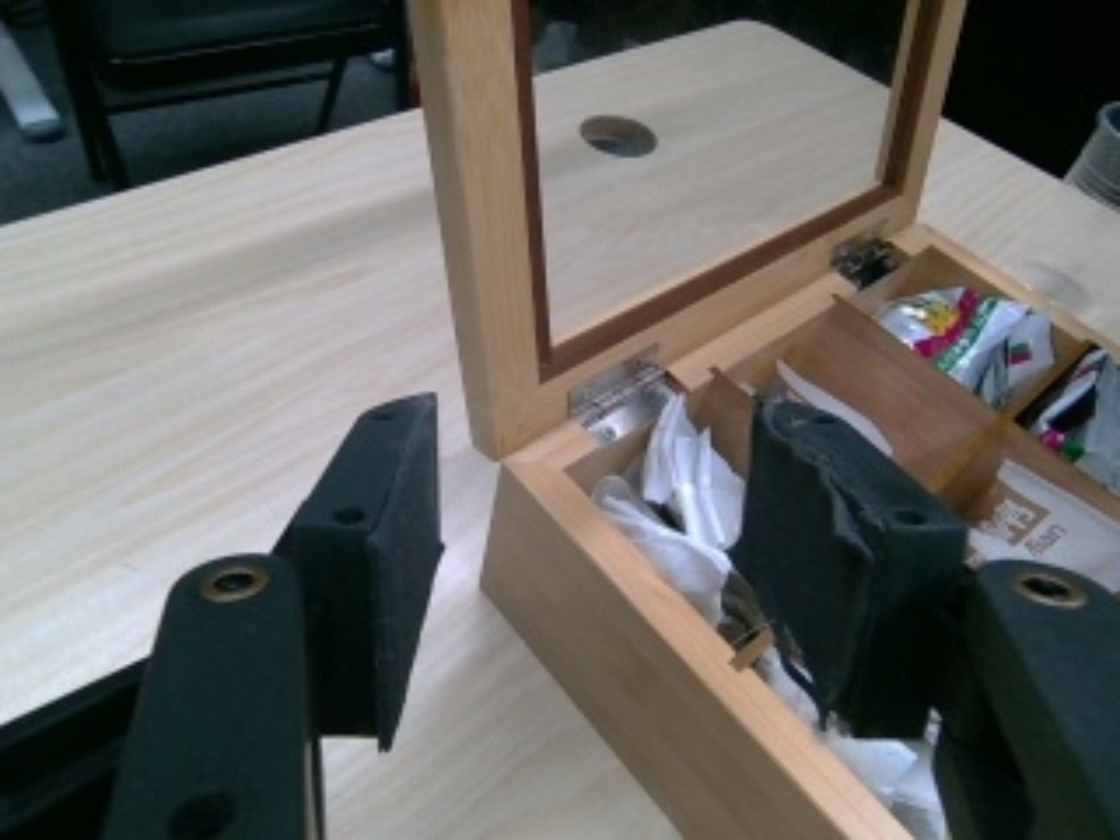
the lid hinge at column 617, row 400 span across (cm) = 1.8
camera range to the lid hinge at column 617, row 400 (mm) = 232
